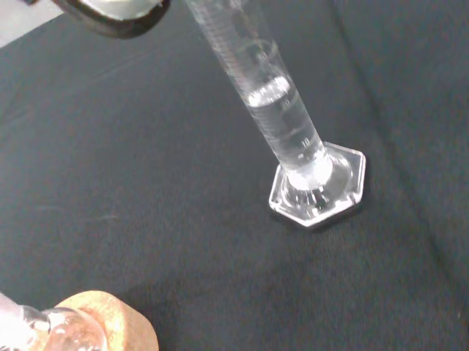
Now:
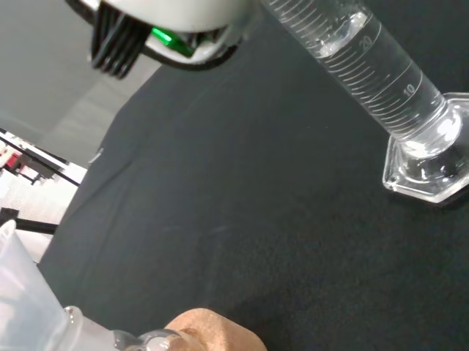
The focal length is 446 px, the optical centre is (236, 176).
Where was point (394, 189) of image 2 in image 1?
[276, 210]
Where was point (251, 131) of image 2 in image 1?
[149, 129]
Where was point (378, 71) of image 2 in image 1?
[287, 123]
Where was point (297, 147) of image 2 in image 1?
[195, 155]
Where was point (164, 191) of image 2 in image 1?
[43, 168]
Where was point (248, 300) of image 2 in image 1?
[137, 286]
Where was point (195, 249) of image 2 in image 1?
[80, 233]
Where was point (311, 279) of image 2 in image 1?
[200, 273]
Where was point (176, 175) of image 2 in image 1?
[59, 154]
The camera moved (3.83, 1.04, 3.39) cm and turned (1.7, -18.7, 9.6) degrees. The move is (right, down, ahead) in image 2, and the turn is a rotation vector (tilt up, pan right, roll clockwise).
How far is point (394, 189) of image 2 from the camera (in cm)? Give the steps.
Match in image 1: (276, 210)
Lens distortion: small
Without the rotation = (276, 210) rotated by (-1.7, 18.7, -9.6) degrees = (440, 206)
Disparity in x = 440 − 394 = 46 px
Pixels from centre = 440 − 236 = 204 px
Depth = (focal length × move right − pixels from centre × move ahead) ÷ disparity = (446 × 3.83 − 204 × 3.39) ÷ 46 = (1708.18 − 691.56) ÷ 46 = 1016.62 ÷ 46 = 22.1 cm
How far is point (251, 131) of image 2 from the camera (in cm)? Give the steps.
Match in image 1: (149, 129)
Lens distortion: small
Without the rotation = (149, 129) rotated by (-1.7, 18.7, -9.6) degrees = (290, 146)
Disparity in x = 290 − 251 = 39 px
Pixels from centre = 290 − 236 = 54 px
Depth = (focal length × move right − pixels from centre × move ahead) ÷ disparity = (446 × 3.83 − 54 × 3.39) ÷ 39 = (1708.18 − 183.06) ÷ 39 = 1525.12 ÷ 39 = 39.1 cm
